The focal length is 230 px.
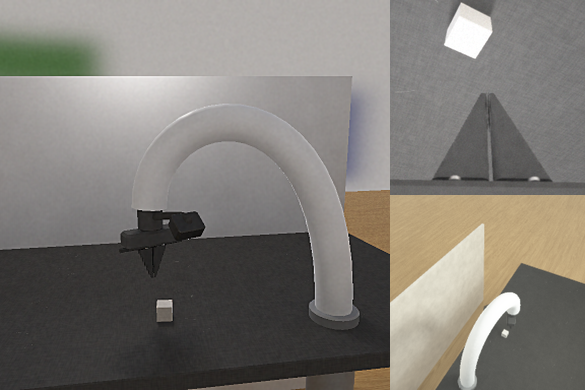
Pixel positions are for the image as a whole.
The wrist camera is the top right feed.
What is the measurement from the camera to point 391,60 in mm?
233

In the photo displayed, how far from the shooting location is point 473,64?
241mm

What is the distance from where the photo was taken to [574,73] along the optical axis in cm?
25.7

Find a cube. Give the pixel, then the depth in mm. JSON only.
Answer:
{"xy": [468, 30], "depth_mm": 182}

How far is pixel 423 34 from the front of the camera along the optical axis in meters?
0.21

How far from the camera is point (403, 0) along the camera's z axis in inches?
7.51

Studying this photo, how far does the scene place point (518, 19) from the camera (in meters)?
0.21

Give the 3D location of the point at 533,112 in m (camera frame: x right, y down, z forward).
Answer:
(0.058, 0.017, 0.297)

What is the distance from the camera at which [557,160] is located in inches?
14.71

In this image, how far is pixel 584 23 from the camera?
215mm

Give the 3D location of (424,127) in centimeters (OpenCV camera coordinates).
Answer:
(-8.4, 3.9, 30.9)
